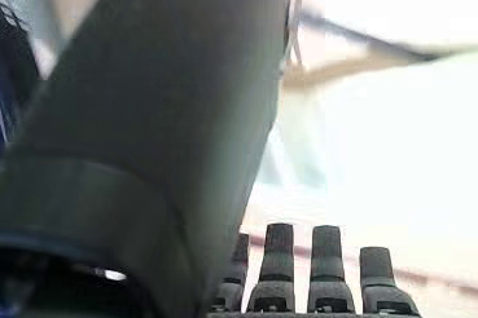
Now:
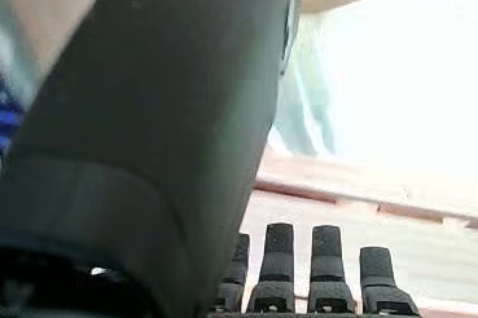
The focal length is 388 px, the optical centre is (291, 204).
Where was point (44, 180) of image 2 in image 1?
on the gripper
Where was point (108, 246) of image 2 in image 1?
on the gripper
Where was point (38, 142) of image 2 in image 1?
on the gripper
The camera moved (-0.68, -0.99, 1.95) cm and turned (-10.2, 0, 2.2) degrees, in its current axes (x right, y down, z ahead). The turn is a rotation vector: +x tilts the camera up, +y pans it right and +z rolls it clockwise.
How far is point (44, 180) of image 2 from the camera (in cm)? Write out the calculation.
Match in image 1: it moves with the camera, so can't triangulate
Depth by eye: about 4.6 cm
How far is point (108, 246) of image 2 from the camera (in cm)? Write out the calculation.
Match in image 1: it moves with the camera, so can't triangulate
Depth by eye: about 4.5 cm
